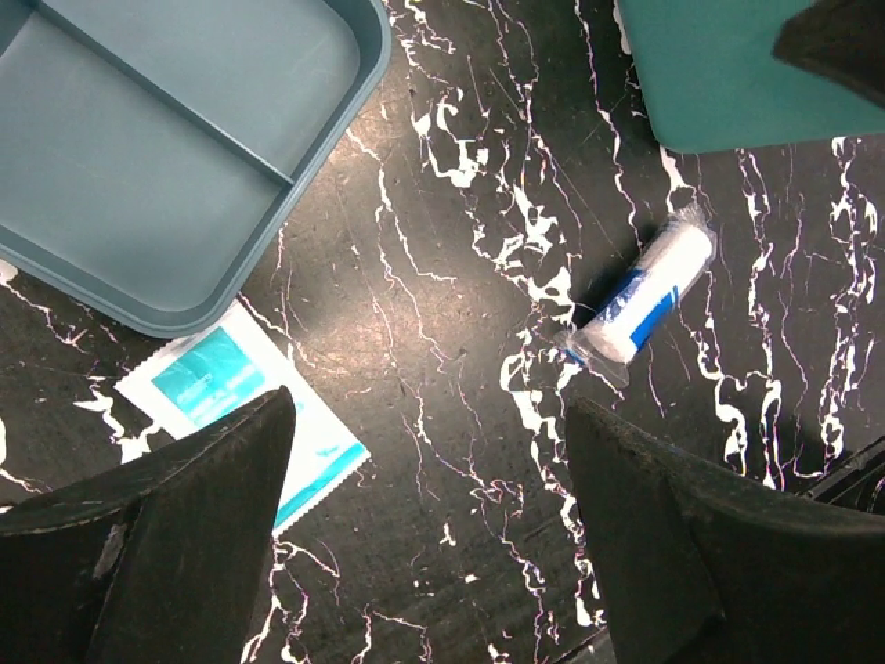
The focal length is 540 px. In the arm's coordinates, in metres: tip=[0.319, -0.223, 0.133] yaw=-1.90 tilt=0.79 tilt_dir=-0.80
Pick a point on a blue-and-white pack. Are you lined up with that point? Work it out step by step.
Blue-and-white pack: at (203, 374)
Where the gripper would land if it went straight down: (327, 334)
Gap right in the image ≈ -0.055 m
Gap up in the image ≈ -0.012 m
Image right, in the arm's axes = (cos(yaw), sin(yaw)) = (cos(-1.90), sin(-1.90)) = (-0.323, -0.946)
Image up, in the arm's axes = (-sin(yaw), cos(yaw)) = (0.946, -0.323)
Move = gap right * image right + gap up * image up = -0.055 * (-0.323, -0.946) + (-0.012) * (0.946, -0.323) = (0.006, 0.056) m
Target = tip + move = (0.319, -0.223) + (0.006, 0.056) = (0.325, -0.167) m
Length of the move = sqrt(0.006^2 + 0.056^2) = 0.056 m
Lined up (within 0.02 m)? 0.056 >= 0.02, so no
